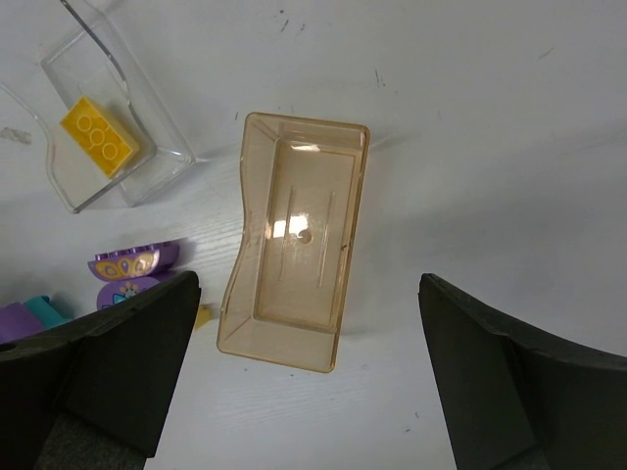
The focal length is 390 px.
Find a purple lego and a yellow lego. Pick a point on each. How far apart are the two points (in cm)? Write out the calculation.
Purple lego: at (138, 261), depth ≈ 29.6 cm
Yellow lego: at (90, 124), depth ≈ 30.1 cm
Difference in the image plane ≈ 11.6 cm
Depth difference = 30.1 - 29.6 = 0.5 cm
Straight-line distance = √(difference in the image plane² + depth difference²) = √(11.6² + 0.5²) = 11.6 cm
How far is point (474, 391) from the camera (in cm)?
9.4
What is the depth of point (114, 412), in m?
0.09
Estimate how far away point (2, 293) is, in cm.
34.9
